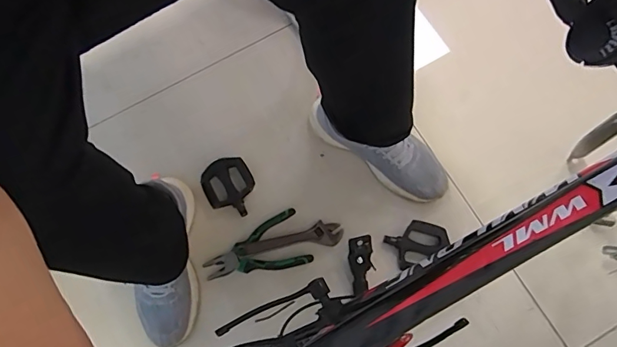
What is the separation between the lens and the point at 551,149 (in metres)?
0.74

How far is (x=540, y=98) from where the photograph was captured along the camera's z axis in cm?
73.7

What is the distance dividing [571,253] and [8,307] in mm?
846

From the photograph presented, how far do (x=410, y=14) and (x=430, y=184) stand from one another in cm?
38.8

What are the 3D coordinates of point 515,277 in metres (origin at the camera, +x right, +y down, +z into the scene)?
(0.358, 0.180, 0.776)

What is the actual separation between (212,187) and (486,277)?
0.56 meters

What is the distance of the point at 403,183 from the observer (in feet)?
2.60

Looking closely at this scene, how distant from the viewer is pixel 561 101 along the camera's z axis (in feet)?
2.30

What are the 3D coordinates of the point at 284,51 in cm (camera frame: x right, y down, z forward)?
(-4.9, -24.6, 90.1)

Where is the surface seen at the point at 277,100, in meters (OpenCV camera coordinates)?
(-0.061, -0.144, 0.881)

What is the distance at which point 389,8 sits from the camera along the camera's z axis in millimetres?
456

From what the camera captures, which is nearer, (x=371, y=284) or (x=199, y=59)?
(x=371, y=284)

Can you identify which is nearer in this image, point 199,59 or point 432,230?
point 432,230

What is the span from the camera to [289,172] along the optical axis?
2.778ft

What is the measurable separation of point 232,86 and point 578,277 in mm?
726

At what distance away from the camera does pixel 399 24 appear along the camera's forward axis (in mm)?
470

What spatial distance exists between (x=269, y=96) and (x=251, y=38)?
0.514 ft

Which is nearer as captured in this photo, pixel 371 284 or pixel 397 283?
pixel 397 283

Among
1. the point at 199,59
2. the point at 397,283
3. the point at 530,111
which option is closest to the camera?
the point at 397,283

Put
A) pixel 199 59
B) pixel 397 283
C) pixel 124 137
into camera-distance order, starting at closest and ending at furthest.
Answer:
pixel 397 283, pixel 124 137, pixel 199 59

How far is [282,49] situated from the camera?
0.90m

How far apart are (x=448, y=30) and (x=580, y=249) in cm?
46.7

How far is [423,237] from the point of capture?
0.80 metres
